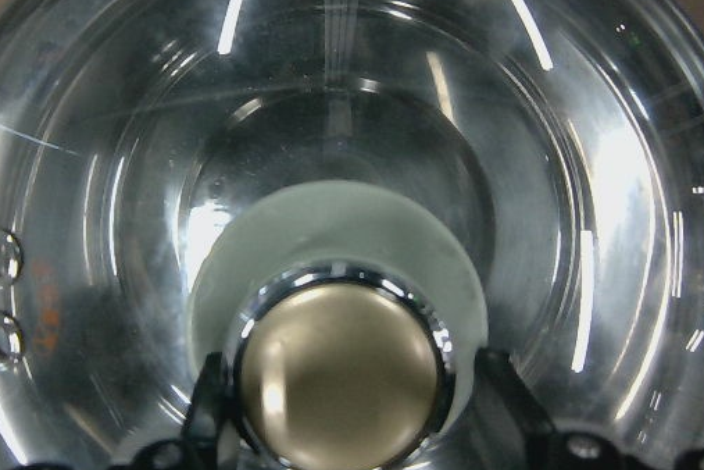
How should I move, left or right, to get my gripper in line with the lid at pixel (x=70, y=199)?

For the lid at pixel (x=70, y=199), it's left.

I need the approach-axis distance from the fingertips to the lid at pixel (x=70, y=199).

Roughly 0.064 m ahead of the tips.

